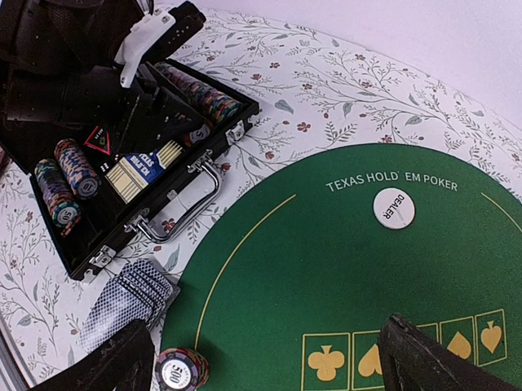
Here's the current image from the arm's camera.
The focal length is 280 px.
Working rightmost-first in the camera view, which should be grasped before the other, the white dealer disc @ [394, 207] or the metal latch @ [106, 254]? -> the white dealer disc
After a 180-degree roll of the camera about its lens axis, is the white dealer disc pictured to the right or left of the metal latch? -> left
